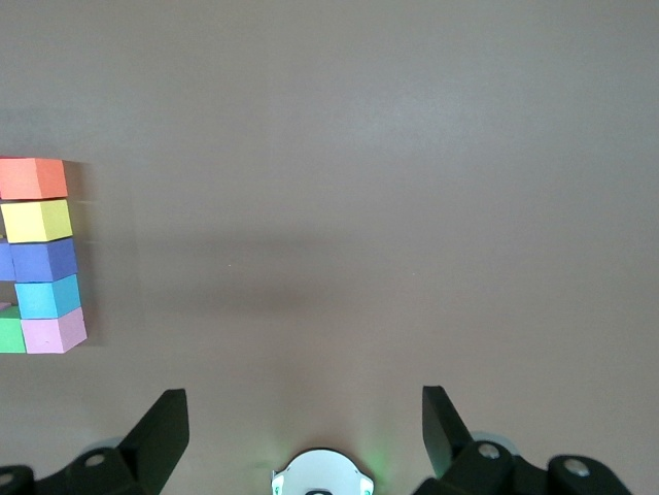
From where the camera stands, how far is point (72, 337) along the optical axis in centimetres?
67.2

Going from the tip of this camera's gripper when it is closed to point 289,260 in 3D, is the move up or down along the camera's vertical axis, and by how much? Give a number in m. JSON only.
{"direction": "up", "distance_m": 0.041}

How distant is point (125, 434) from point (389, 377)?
51.0cm

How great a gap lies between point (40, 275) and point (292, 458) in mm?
533

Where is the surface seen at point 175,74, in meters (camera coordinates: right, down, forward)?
(-0.242, -0.269, 0.612)

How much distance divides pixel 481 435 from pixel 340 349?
0.998 ft

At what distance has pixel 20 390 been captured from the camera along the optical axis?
73.7 centimetres

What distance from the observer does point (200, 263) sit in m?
0.671

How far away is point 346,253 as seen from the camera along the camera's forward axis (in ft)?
2.159

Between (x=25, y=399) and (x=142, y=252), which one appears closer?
(x=142, y=252)

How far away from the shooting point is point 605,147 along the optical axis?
0.607 meters

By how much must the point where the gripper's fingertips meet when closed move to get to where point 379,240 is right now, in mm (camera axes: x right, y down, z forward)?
(88, -73, 488)

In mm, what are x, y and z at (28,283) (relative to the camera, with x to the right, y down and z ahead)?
(-481, 54, 625)

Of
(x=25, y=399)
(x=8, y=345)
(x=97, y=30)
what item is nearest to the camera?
(x=97, y=30)

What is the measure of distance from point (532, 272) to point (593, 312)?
128 millimetres

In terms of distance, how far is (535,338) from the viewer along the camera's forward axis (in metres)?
0.674

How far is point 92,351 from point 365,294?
0.503m

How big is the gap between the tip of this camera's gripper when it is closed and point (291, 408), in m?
0.605

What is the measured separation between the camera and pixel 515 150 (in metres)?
0.614

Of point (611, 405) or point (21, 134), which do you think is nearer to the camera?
point (21, 134)

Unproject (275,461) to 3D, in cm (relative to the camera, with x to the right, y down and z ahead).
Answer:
(-10.6, 39.8, 74.4)

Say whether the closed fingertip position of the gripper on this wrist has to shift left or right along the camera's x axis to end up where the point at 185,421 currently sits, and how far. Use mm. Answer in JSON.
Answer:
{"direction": "left", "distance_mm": 46}

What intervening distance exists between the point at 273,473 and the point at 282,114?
2.124 ft

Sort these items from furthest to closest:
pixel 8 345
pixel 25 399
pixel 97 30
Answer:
pixel 25 399
pixel 8 345
pixel 97 30

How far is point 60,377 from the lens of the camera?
72.8cm

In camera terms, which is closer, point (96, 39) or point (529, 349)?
point (96, 39)

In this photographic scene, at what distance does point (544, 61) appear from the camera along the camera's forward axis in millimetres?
587
